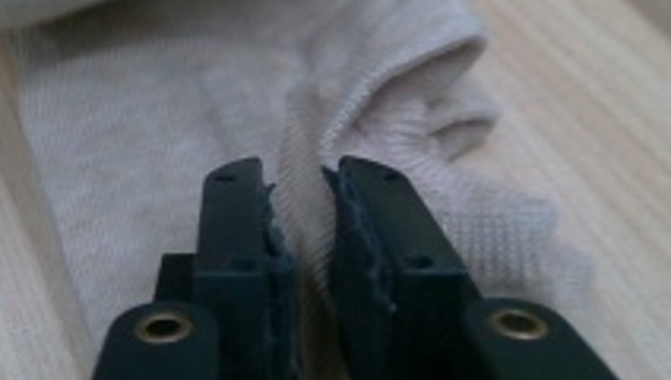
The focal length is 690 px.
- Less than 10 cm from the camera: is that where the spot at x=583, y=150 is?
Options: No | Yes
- No
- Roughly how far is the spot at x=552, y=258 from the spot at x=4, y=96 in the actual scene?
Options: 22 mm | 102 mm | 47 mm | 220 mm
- 102 mm
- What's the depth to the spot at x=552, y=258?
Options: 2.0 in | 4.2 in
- 4.2 in
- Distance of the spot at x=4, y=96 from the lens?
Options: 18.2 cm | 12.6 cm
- 12.6 cm
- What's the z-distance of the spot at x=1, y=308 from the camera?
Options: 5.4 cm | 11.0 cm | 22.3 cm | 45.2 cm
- 11.0 cm
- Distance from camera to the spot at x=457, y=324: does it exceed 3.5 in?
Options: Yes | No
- No
